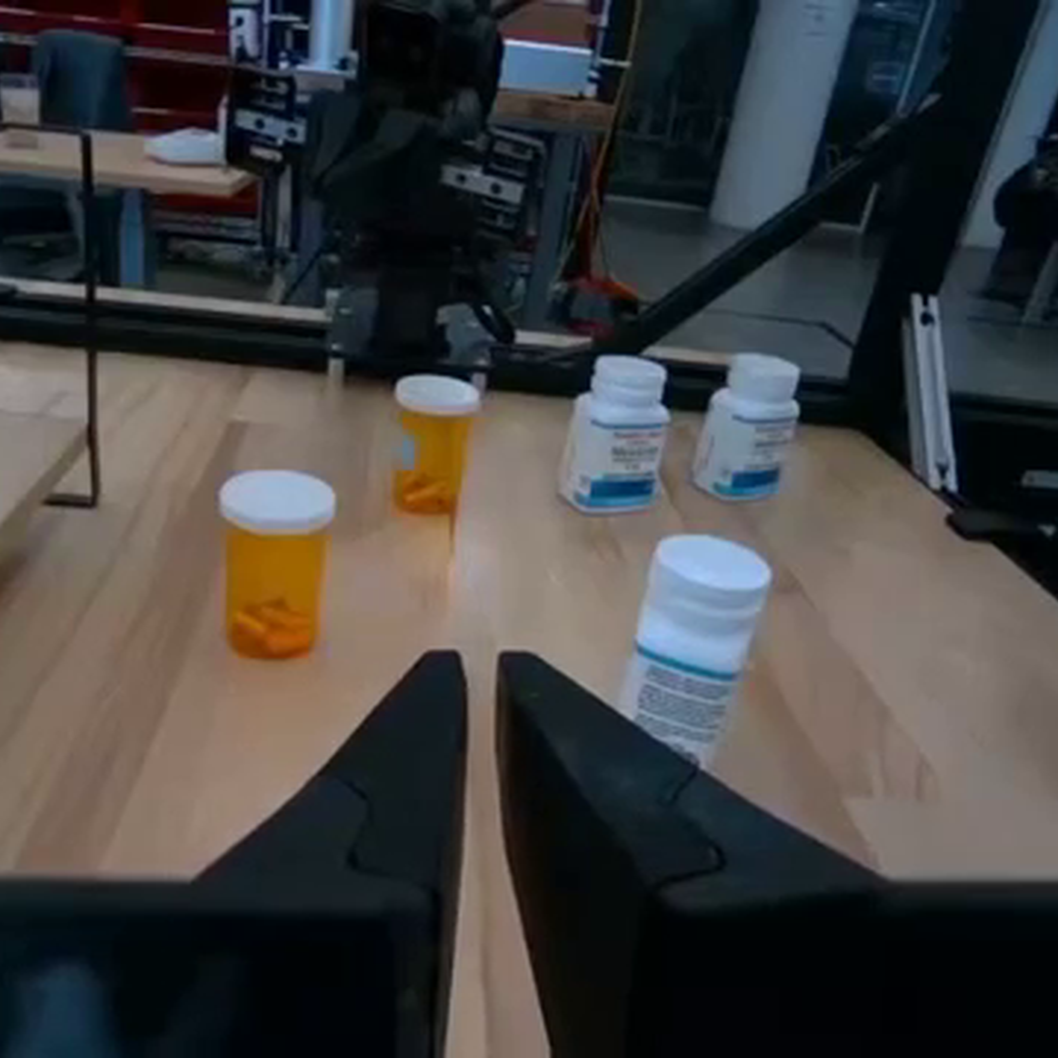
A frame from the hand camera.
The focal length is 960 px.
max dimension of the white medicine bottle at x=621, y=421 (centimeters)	8.8
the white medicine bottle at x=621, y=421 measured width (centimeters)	5.1
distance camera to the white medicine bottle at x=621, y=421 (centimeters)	52.7
